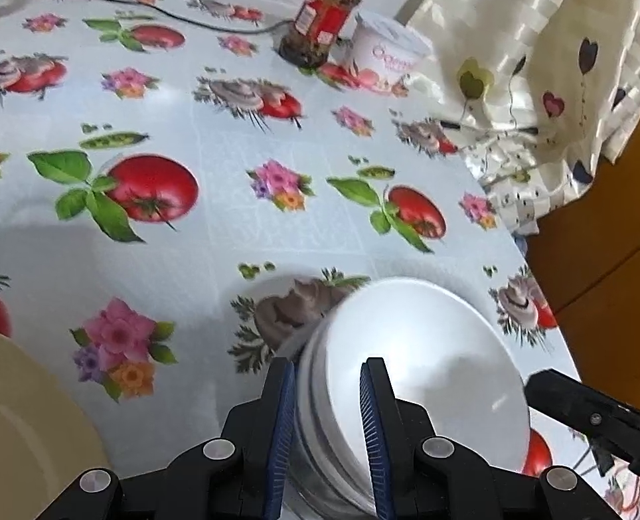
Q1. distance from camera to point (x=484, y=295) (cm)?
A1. 36.0 cm or so.

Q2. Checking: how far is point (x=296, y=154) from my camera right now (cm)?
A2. 36.0 cm.

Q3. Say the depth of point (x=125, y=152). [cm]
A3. Roughly 27.4 cm from the viewpoint.

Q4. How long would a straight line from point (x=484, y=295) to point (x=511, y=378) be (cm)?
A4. 20.1 cm or so.

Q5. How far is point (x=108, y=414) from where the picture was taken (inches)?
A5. It's roughly 6.8 in from the lens.

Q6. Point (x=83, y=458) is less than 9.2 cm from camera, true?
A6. no

